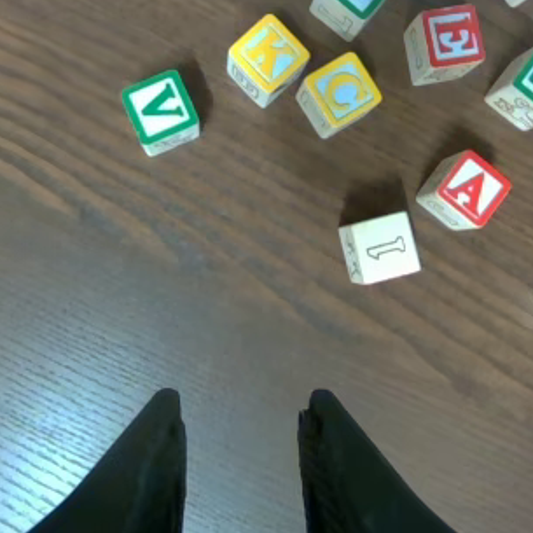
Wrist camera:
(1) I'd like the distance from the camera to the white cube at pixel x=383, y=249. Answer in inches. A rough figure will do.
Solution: 11 in
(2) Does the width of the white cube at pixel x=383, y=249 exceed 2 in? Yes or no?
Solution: no
